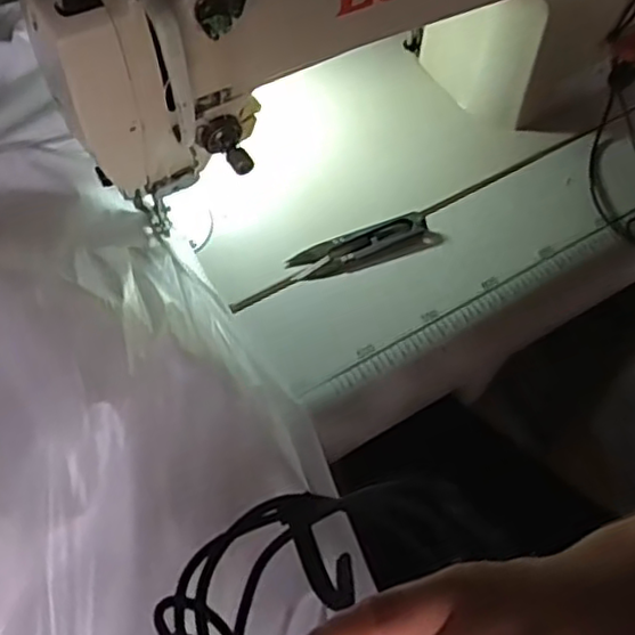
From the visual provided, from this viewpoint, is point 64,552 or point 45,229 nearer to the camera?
point 64,552

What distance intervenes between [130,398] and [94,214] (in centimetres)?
17.1

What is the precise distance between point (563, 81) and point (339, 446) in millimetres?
336

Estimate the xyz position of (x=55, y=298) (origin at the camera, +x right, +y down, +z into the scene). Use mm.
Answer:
(-138, -11, 389)

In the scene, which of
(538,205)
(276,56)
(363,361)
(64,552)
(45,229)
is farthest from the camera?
(538,205)

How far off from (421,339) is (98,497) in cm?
23.2

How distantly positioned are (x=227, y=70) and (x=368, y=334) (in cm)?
20.3

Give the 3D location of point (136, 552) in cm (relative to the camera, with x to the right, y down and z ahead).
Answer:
(-8.8, 11.1, 37.9)

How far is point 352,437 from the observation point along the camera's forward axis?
0.486 m

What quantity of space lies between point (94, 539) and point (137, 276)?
16.7 centimetres

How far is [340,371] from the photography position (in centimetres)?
49.3

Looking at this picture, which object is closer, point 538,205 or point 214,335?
point 214,335

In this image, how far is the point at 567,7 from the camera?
543mm

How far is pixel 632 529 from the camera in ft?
0.961

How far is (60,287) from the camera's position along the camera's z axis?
396 mm

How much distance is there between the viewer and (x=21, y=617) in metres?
0.349

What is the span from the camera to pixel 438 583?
0.250m

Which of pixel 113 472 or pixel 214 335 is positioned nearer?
pixel 113 472

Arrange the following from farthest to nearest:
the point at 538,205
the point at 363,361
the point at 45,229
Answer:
the point at 538,205, the point at 363,361, the point at 45,229

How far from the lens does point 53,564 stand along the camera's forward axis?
35.6 centimetres

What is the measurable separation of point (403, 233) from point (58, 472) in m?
0.290

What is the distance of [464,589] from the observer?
0.249 meters

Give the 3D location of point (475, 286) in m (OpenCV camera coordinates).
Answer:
(0.108, -0.023, 0.525)
